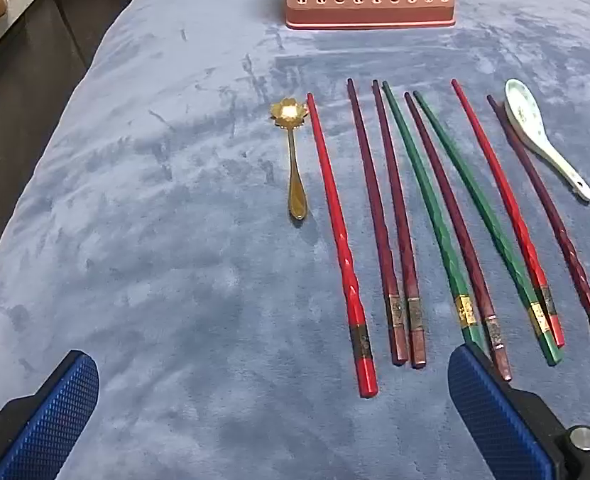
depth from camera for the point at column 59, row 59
about 65.8 cm
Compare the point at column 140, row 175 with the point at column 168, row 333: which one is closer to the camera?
the point at column 168, row 333
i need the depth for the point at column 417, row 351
about 22.7 cm
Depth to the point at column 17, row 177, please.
about 57.4 cm
